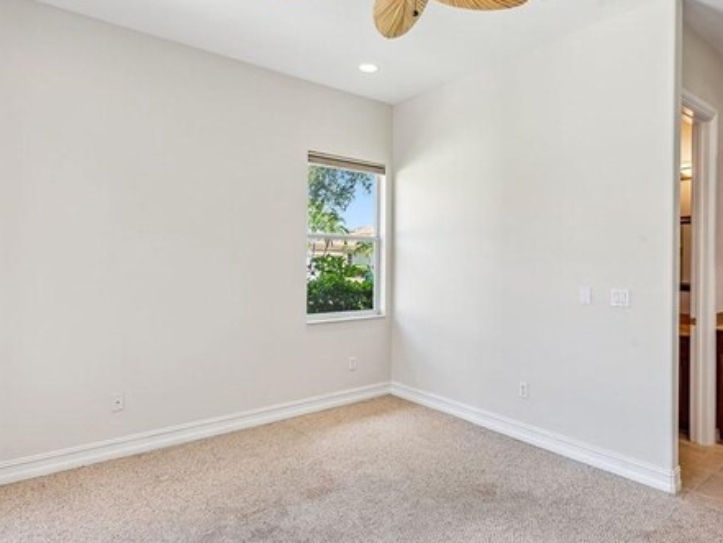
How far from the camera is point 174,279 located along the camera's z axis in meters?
3.71

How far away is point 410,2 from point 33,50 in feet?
7.95

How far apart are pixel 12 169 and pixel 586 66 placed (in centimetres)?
366

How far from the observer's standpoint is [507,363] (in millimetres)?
3723

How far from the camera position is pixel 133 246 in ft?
11.6

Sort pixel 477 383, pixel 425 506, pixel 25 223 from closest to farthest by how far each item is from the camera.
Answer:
pixel 425 506, pixel 25 223, pixel 477 383

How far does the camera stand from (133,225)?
354 centimetres

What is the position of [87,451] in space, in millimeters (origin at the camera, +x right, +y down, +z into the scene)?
(-1757, 1168, 3423)

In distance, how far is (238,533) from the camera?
251cm

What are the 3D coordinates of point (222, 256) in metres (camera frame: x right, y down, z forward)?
(-1.05, -0.12, 3.91)

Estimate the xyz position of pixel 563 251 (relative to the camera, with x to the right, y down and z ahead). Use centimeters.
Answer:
(142, -14, 331)

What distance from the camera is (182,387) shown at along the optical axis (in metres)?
3.78

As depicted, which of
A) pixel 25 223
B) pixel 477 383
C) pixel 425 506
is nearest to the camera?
pixel 425 506

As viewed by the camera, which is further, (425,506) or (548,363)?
(548,363)

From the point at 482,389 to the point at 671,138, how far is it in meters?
2.30

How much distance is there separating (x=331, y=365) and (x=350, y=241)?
1.17 meters

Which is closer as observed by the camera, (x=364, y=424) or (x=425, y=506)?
(x=425, y=506)

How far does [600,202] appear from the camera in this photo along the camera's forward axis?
10.1ft

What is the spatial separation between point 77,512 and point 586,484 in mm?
2826

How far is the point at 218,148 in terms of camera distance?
3873 mm

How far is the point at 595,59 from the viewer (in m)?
3.06

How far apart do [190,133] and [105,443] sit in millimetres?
2221
